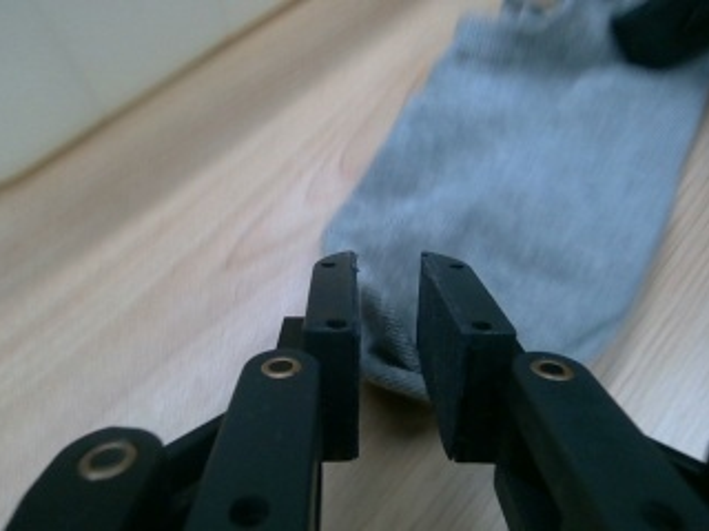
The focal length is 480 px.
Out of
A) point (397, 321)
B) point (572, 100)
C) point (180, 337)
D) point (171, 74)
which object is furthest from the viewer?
point (171, 74)

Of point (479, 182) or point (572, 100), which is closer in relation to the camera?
point (479, 182)

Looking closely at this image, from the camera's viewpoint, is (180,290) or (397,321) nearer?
(397,321)

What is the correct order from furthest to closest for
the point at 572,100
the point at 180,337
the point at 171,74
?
the point at 171,74 > the point at 572,100 > the point at 180,337

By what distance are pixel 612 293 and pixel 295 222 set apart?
0.274 feet

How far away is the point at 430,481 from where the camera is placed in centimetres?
10.3

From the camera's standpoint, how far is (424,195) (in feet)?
0.420

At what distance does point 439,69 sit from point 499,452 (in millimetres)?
132

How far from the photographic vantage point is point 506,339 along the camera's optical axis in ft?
0.236

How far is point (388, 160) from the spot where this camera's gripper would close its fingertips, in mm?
43

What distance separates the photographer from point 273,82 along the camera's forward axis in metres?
0.176

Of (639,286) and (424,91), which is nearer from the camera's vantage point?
(639,286)

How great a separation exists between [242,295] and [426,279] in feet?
0.189

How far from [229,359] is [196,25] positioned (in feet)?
0.400

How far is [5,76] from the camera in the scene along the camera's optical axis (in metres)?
0.131

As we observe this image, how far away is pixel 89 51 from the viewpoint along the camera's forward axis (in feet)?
0.474

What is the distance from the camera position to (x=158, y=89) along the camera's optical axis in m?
0.176

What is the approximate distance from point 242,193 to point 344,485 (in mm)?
89

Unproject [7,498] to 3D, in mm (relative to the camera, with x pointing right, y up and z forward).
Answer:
(-77, -52, 104)

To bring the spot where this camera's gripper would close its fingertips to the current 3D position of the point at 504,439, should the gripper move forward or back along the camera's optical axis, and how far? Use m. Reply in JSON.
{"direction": "back", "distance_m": 0.040}

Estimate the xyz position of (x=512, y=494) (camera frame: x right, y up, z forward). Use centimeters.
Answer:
(2.2, -3.2, 6.8)

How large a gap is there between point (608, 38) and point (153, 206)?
15.5cm

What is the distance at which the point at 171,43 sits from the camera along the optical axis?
165mm

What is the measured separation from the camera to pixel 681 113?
151mm

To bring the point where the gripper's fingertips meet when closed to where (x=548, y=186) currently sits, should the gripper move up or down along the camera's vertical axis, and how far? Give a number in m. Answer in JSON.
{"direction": "up", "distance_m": 0.028}

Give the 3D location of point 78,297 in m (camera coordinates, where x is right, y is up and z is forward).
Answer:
(-0.077, -0.009, 0.131)

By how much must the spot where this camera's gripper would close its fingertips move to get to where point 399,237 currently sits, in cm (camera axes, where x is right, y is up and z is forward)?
(0.4, 1.4, 0.2)
